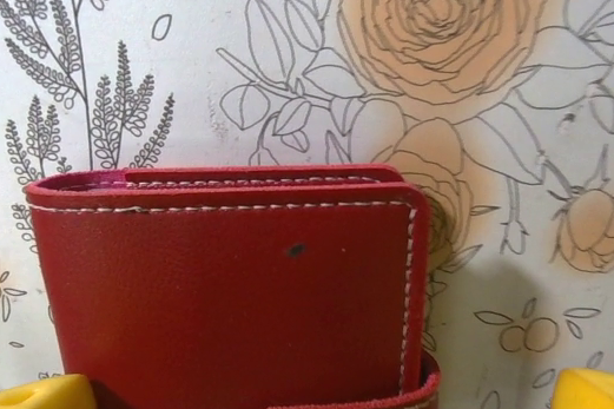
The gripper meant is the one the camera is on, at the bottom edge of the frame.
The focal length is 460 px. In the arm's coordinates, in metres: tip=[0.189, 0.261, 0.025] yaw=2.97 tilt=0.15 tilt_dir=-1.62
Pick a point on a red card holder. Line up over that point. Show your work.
Red card holder: pixel (231, 325)
Where the gripper would land: (324, 394)
Offset right in the picture ≈ -0.017 m
Offset up in the picture ≈ 0.017 m
Picture right, in the arm's axes = (cos(yaw), sin(yaw)) = (cos(2.97), sin(2.97)) = (-0.985, 0.171)
Picture up, in the arm's axes = (-sin(yaw), cos(yaw)) = (-0.171, -0.985)
Move = offset right × picture right + offset up × picture up = -0.017 × (-0.985, 0.171) + 0.017 × (-0.171, -0.985) = (0.014, -0.020) m
New position = tip + move = (0.189, 0.261) + (0.014, -0.020) = (0.203, 0.241) m
Length of the move = √(0.014² + (-0.020)²) = 0.024 m
Lined up before the move (within 0.02 m)? 0.024 ≥ 0.02, so no
